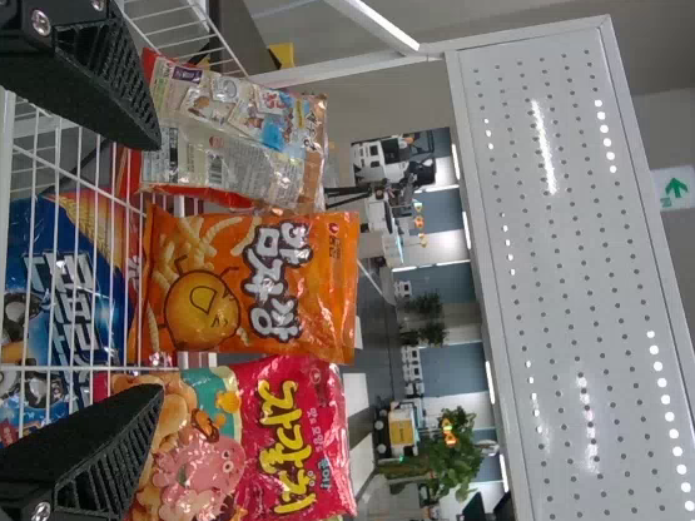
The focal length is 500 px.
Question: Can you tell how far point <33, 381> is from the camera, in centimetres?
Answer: In this image, the depth of point <33, 381> is roughly 46.3cm.

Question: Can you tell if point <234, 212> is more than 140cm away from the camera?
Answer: no

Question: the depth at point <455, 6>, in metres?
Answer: From where the picture was taken, point <455, 6> is about 1.837m away.

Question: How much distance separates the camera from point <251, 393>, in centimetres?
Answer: In camera coordinates, point <251, 393> has a depth of 48.4cm.

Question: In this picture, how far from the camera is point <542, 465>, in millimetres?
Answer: The distance from the camera to point <542, 465> is 471mm.

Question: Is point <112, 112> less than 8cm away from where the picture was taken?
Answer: no

